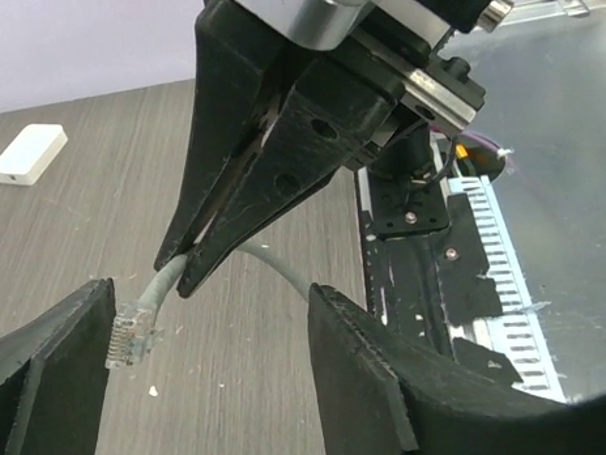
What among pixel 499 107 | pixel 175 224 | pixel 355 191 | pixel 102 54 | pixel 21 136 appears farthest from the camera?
pixel 102 54

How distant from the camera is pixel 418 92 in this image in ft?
0.468

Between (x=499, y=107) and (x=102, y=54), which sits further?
(x=102, y=54)

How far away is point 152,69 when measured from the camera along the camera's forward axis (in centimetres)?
86.0

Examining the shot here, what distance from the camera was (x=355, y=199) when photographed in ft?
2.024

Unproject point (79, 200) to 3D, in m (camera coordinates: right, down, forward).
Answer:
(-0.286, -0.034, 0.686)

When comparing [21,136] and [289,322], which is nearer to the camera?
[289,322]

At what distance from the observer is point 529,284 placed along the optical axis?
51.3cm

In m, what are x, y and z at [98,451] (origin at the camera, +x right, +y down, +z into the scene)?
(-0.172, 0.189, 0.456)

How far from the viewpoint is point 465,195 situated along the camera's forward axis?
0.594 m

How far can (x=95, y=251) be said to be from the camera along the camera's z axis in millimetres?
618

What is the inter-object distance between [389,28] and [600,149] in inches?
21.61

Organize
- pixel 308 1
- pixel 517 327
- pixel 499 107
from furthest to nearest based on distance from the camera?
pixel 499 107, pixel 517 327, pixel 308 1

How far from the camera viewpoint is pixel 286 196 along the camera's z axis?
0.173 meters

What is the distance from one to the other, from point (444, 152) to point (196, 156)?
1.637ft

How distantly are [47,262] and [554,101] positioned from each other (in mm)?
601

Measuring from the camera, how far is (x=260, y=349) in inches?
19.90

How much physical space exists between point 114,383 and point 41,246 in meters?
0.232

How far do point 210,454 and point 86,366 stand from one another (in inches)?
14.39

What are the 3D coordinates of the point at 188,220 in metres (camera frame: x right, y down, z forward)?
(-0.040, -0.002, 0.194)

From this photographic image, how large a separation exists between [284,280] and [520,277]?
207 millimetres

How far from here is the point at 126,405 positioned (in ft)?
1.579

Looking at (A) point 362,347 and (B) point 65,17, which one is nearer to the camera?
(A) point 362,347
